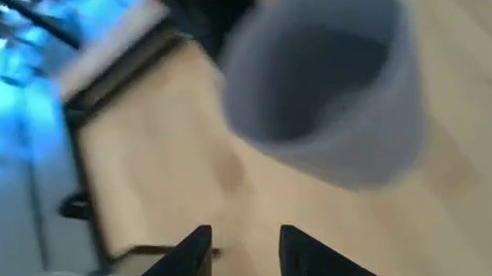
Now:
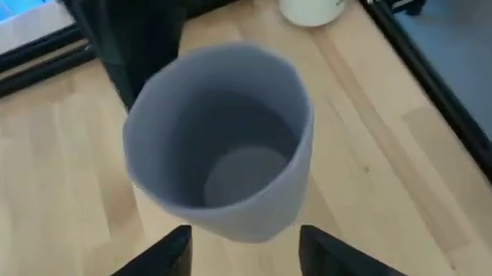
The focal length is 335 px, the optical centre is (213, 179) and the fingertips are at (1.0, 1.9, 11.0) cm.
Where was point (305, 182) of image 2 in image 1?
[418, 109]
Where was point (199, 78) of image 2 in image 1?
[293, 19]
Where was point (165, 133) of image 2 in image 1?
[258, 85]
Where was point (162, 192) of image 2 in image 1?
[258, 131]
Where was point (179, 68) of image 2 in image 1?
[273, 14]
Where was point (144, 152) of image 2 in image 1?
[243, 104]
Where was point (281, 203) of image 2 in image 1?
[388, 131]
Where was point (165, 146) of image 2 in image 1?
[260, 97]
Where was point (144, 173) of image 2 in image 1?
[242, 121]
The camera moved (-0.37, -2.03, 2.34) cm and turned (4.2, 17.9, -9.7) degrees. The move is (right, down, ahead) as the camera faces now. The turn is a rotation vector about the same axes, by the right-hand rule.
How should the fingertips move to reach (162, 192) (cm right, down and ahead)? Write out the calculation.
Match in image 1: (258, 131)
Lens distortion: small
With the camera's turn undone = (258, 131) rotated by (-4.2, -17.9, 9.7) degrees = (158, 155)
Disparity in y = 155 - 192 = -37 px
Pixels from centre = 155 - 179 = -24 px
Depth = (focal length × move down - pixels from centre × move ahead) / disparity = (335 × (-2.03) - (-24) × 2.34) / (-37) = (-680.05 - (-56.16)) / (-37) = -623.89 / (-37) = 16.9 cm
Right of the camera = (x - centre x) × depth / focal length = (162 - 213) × 16.9 / 335 = -2.6 cm
Down from the camera = (y - centre y) × depth / focal length = (192 - 179) × 16.9 / 335 = 0.7 cm
Offset = (right, down, depth) - fingertips = (-2.6, 0.7, 16.9) - (1.0, 1.9, 11.0) = (-3.6, -1.2, 5.9) cm
Would closing now pinch that exact spot? no
